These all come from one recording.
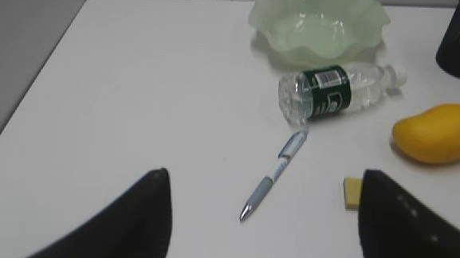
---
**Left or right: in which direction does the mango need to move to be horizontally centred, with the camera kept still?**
Left.

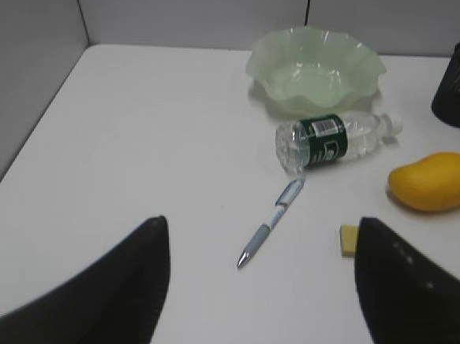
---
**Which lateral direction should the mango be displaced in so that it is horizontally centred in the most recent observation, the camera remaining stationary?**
Left.

